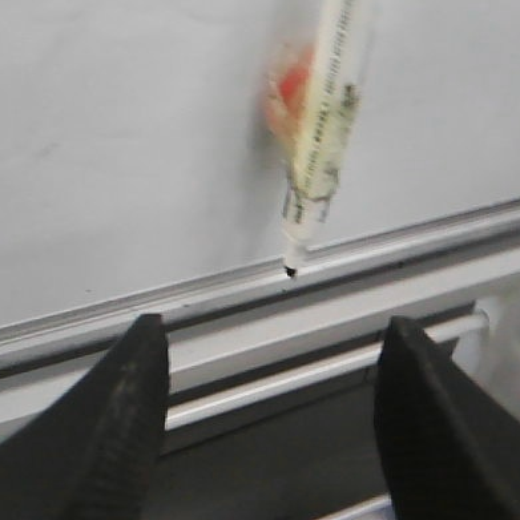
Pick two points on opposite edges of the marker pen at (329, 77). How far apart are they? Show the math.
Real span ≈ 1.4 cm
Edges: (310, 74), (359, 83)
Apparent span = √((359 - 310)² + (83 - 74)²) = 50 px
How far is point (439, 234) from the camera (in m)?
0.278
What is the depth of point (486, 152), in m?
0.263
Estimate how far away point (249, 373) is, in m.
0.302
